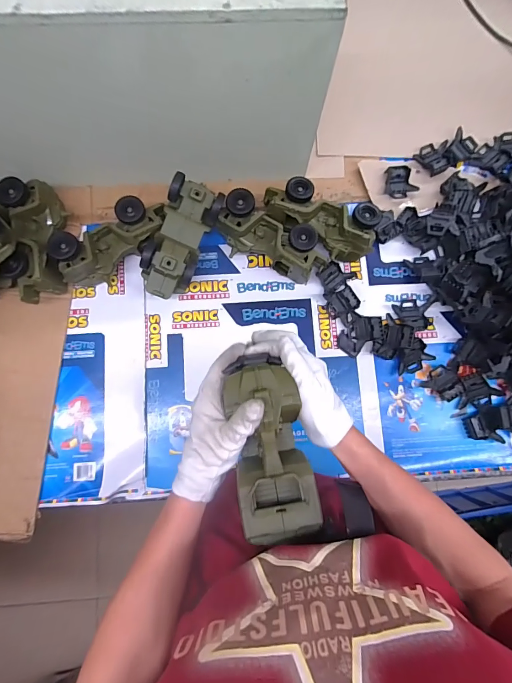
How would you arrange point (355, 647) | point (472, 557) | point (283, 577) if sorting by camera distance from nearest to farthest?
point (355, 647) → point (283, 577) → point (472, 557)

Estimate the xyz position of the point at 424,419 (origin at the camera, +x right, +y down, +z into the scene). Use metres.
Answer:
(0.276, 0.127, 0.568)

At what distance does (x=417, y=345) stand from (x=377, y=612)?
0.423 m

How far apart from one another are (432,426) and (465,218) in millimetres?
356

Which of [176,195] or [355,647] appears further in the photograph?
[176,195]

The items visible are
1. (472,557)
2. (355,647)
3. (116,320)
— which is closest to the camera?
(355,647)

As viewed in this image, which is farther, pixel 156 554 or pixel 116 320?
pixel 116 320

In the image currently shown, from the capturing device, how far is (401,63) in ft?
2.499

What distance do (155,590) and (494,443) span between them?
53.7cm

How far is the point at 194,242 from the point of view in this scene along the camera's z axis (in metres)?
0.548

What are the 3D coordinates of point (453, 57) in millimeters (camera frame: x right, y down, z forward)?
(404, -580, 711)

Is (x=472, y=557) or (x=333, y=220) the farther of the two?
(x=333, y=220)

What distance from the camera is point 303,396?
366 mm

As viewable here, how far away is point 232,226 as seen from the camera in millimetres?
529

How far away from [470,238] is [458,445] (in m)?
0.340

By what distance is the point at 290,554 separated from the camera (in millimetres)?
291

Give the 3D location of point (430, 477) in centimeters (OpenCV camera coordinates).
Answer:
(27.7, 21.6, 55.1)

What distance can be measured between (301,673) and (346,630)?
0.117 feet

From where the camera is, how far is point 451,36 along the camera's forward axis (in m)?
0.703

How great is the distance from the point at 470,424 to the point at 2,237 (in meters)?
0.764

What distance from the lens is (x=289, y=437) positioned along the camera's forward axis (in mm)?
397

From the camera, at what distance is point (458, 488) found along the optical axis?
124.3 cm

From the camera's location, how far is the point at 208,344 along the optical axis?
58.3 centimetres
